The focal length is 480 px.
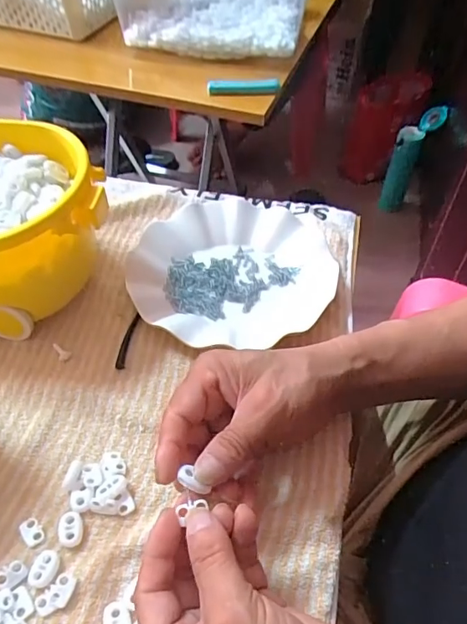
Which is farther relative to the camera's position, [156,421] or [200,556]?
[156,421]

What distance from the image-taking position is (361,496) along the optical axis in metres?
0.38

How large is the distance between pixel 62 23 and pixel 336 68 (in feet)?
3.98

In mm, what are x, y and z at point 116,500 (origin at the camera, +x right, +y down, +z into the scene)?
(-78, 126, 304)

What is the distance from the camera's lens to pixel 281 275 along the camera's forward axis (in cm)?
45.6

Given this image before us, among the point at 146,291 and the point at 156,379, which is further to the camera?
the point at 146,291

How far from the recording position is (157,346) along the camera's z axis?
1.323ft

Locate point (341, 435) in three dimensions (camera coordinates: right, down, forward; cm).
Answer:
(8.0, 9.2, 34.5)

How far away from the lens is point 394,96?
155.3 cm

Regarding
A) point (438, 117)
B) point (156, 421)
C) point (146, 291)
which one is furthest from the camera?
point (438, 117)

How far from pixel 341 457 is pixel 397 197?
1205 millimetres

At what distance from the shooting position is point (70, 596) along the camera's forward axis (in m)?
0.26

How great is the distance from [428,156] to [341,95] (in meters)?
0.75

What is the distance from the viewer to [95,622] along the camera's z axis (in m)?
0.26

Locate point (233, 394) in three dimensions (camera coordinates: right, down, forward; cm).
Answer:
(0.0, 5.2, 29.3)

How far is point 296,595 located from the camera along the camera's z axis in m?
0.27

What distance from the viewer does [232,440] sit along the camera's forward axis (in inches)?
10.75

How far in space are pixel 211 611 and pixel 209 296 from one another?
27.9 cm

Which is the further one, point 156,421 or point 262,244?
point 262,244

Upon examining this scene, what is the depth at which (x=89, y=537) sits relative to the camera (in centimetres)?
29.3

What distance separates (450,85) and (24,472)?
1.51m

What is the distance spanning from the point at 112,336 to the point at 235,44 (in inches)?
21.85

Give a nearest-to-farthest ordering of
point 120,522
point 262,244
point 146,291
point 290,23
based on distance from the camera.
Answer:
1. point 120,522
2. point 146,291
3. point 262,244
4. point 290,23
